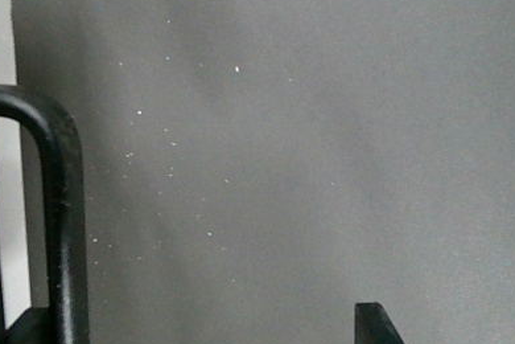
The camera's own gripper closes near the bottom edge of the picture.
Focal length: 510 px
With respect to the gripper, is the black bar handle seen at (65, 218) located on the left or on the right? Left.
